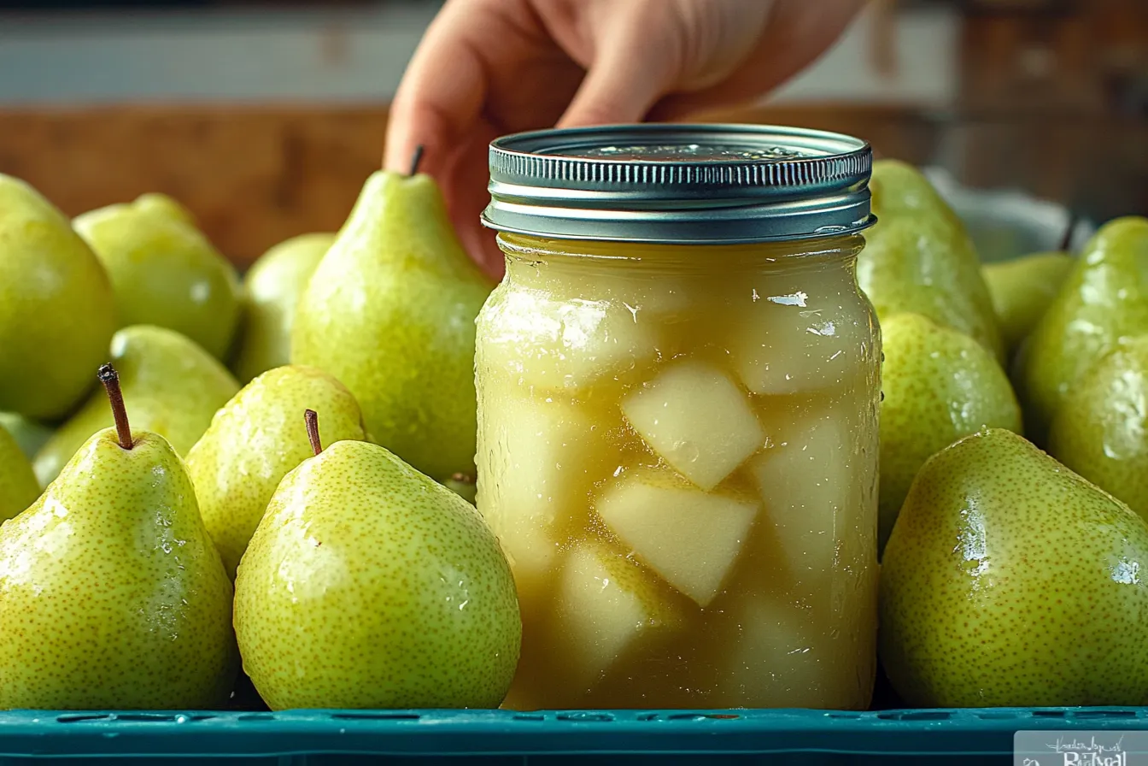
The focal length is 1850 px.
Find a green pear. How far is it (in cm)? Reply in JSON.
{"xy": [400, 323], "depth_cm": 50.7}
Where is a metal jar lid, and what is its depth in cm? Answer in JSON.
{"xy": [678, 183], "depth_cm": 38.8}
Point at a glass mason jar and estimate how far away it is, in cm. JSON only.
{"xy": [683, 415], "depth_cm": 39.9}
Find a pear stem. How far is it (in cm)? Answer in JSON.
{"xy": [116, 404], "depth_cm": 41.8}
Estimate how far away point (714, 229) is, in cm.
39.1
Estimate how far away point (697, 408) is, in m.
0.40
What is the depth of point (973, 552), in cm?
41.6
